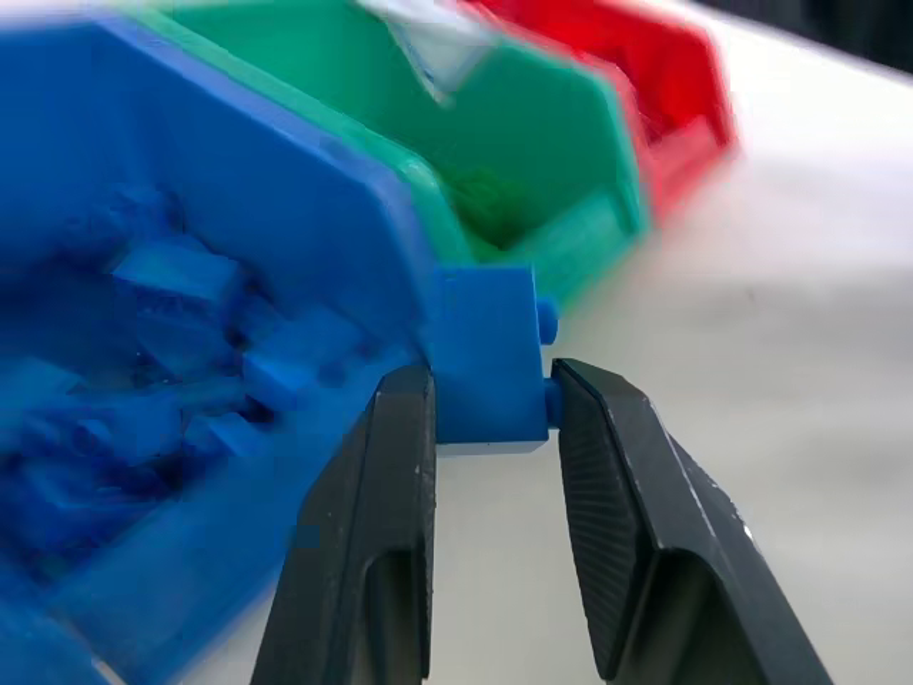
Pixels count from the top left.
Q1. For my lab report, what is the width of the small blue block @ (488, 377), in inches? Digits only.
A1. 0.7

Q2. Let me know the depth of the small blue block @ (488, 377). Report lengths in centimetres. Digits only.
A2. 9.5

